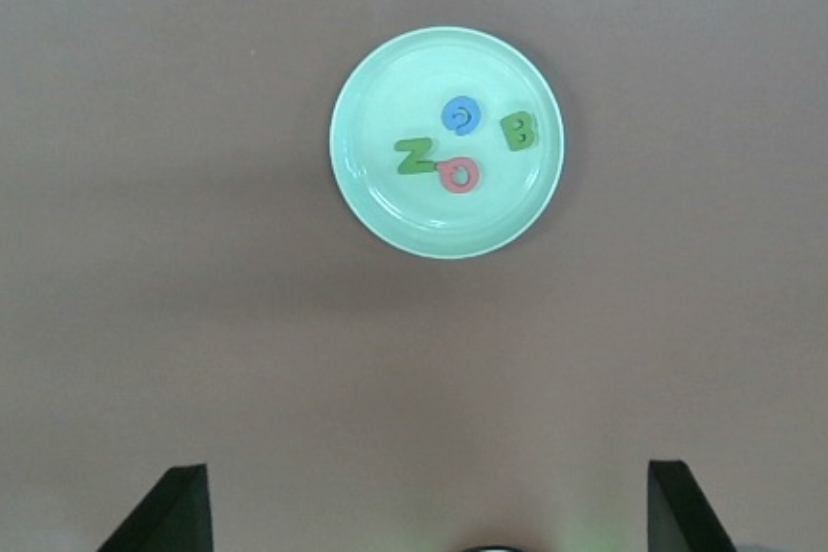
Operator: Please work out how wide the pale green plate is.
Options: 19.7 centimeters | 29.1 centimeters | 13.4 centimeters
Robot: 19.7 centimeters
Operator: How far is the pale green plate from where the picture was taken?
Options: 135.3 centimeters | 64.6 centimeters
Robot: 64.6 centimeters
